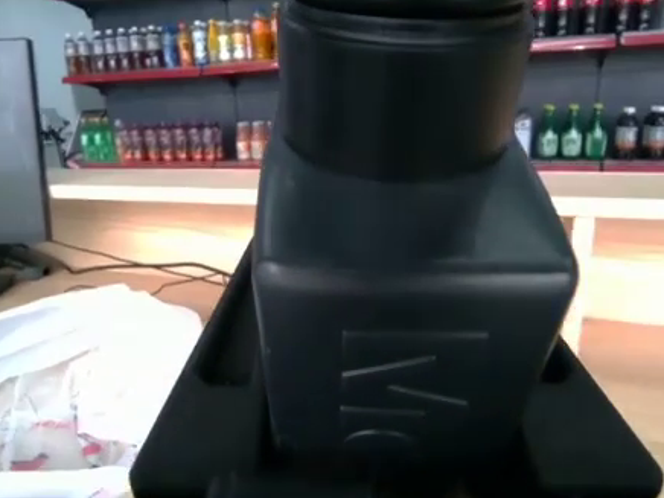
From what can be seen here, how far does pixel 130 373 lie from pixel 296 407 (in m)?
0.447

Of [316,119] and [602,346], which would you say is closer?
[316,119]

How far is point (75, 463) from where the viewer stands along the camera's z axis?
0.417m

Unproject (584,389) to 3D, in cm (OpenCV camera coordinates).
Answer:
(4.1, 2.3, 8.1)

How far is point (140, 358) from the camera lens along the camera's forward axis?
1.510 feet

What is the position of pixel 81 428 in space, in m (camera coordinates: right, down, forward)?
(-0.229, 0.165, 0.447)

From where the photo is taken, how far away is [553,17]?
182.9 cm

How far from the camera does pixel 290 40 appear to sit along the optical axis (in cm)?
6.1

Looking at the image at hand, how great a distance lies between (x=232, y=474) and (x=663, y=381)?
0.544m

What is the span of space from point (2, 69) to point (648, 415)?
87.8 cm

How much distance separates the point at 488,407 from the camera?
67mm

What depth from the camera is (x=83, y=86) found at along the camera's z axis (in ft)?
7.826

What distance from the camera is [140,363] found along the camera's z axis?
0.455 meters

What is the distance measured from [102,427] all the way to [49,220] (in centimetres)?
41.3

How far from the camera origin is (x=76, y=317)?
1.778 ft

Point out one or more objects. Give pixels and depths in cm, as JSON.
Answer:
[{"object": "white plastic shopping bag", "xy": [12, 378], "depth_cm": 52.0}, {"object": "black squarish bottle", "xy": [408, 285], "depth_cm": 5.6}]

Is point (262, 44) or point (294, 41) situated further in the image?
point (262, 44)

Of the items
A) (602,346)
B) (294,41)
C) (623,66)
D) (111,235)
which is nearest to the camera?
(294,41)
